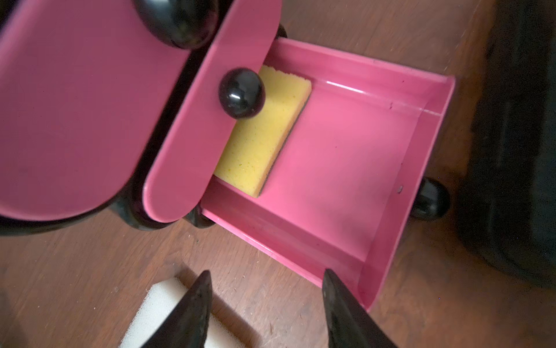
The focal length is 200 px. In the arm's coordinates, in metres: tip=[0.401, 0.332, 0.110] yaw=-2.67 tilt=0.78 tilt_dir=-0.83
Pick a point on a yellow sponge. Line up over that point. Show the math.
Yellow sponge: pixel (264, 132)
Where the gripper would land: (288, 264)
Error right in the picture ≈ -0.021 m
Error up in the picture ≈ 0.105 m
Picture right, in the arm's axes = (cos(yaw), sin(yaw)) = (cos(-2.67), sin(-2.67)) = (-0.891, -0.454)
Picture up, in the arm's axes = (-sin(yaw), cos(yaw)) = (0.454, -0.891)
Move = error right * picture right + error up * picture up = -0.021 * (-0.891, -0.454) + 0.105 * (0.454, -0.891) = (0.066, -0.084) m
New position = tip + move = (0.401, 0.332) + (0.066, -0.084) = (0.467, 0.248) m
Length of the move = sqrt(0.066^2 + (-0.084)^2) = 0.107 m
Lined up before the move (within 0.02 m)? 0.107 >= 0.02, so no
